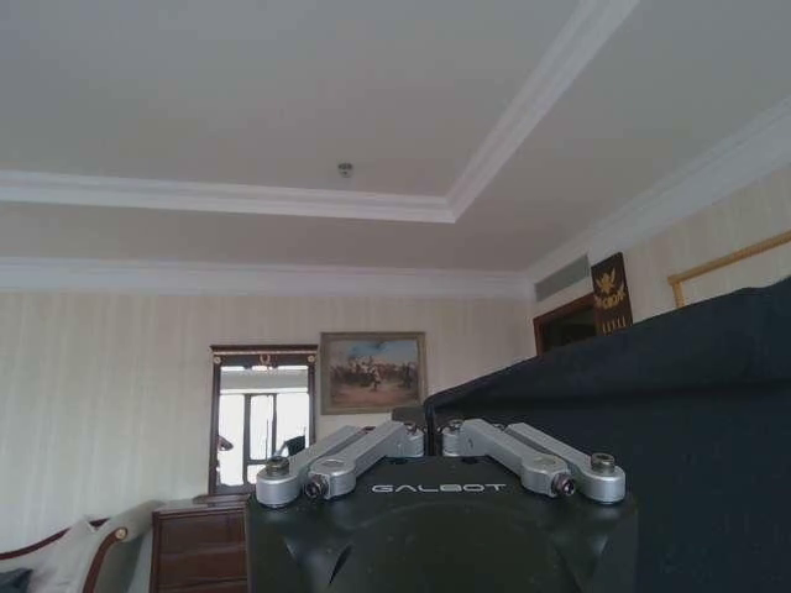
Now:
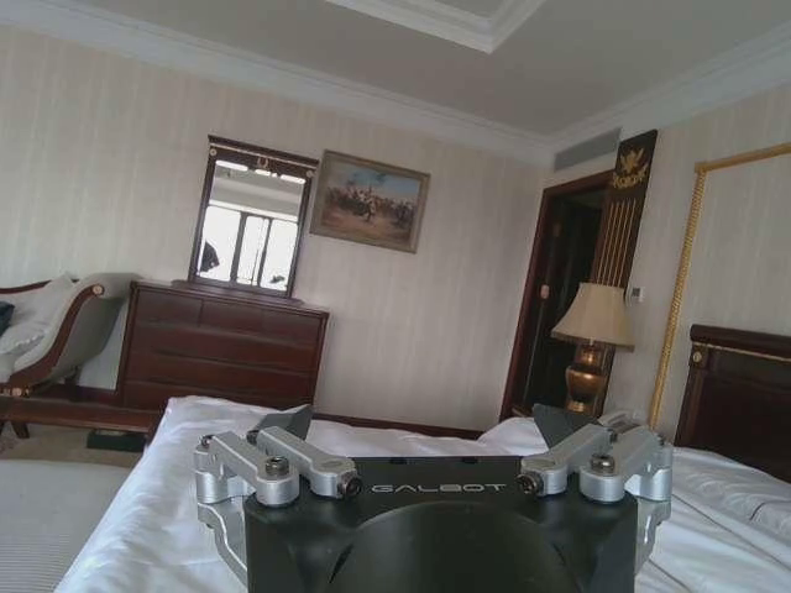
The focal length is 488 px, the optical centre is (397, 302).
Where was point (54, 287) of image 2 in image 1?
[73, 536]
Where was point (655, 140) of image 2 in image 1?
[623, 261]
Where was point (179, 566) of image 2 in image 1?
out of view
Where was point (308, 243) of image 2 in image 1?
[322, 425]
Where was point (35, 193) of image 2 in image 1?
[49, 439]
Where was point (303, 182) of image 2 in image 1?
[306, 368]
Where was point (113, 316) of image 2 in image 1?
[134, 554]
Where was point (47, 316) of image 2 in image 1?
[68, 575]
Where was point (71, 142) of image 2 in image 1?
[82, 382]
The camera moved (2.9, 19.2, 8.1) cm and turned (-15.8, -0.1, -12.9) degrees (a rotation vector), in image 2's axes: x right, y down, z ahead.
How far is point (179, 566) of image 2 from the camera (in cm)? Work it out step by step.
In image 1: out of view, so can't triangulate
Estimated depth ≈ 75.1 cm
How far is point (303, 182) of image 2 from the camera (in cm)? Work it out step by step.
In image 1: (306, 368)
Lens distortion: small
Without the rotation = (306, 368) rotated by (15.8, 0.1, 12.9) degrees = (309, 212)
Shift in y = 212 - 182 = 30 px
Pixels from centre = 212 - 302 = -90 px
Depth = (focal length · move down - pixels from centre · move ahead) / shift = (488 · 19.2 - (-90) · 8.1) / 30 = (9369.6 - (-729)) / 30 = 10098.6 / 30 = 336.6 cm
